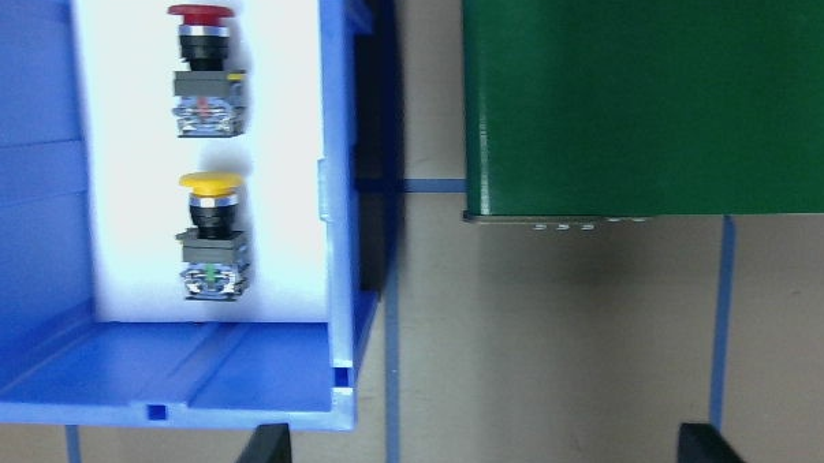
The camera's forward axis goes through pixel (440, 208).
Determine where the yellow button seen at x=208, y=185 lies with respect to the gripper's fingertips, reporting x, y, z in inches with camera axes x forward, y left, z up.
(8.8, 6.0, 2.8)
